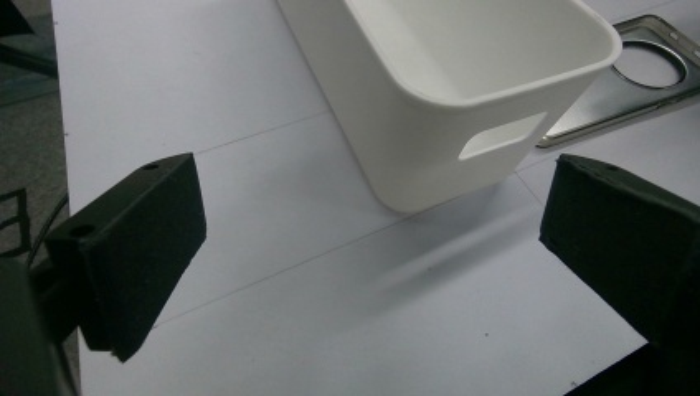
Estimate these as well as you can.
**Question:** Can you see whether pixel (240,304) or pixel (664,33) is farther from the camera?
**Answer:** pixel (664,33)

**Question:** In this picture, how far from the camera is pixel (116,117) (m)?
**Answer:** 0.235

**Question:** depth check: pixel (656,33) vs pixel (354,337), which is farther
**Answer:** pixel (656,33)

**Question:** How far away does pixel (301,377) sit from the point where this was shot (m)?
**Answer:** 0.162

